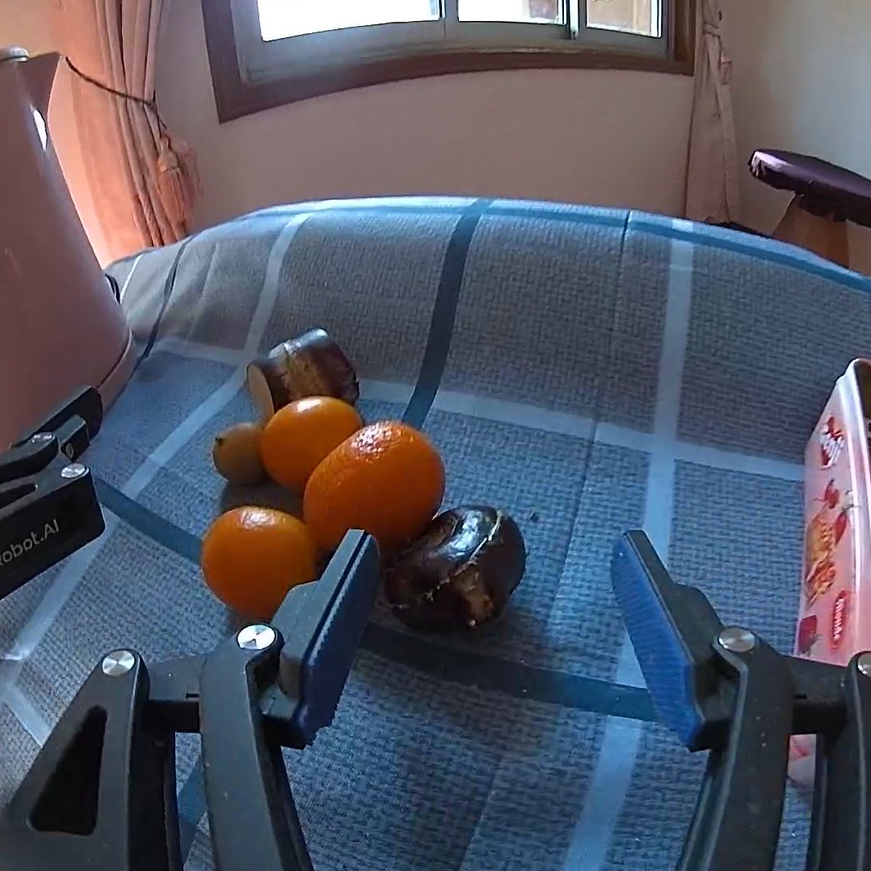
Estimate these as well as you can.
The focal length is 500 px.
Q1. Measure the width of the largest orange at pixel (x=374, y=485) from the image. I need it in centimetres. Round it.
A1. 4cm

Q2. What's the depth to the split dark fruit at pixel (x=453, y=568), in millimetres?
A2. 122mm

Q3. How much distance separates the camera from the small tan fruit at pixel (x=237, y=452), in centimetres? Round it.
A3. 18cm

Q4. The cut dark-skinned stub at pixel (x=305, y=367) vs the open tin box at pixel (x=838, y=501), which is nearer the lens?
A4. the open tin box

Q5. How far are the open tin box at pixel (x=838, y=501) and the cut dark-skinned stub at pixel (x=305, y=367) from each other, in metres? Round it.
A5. 0.20m

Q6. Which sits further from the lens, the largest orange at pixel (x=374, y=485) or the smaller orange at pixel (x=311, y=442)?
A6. the smaller orange

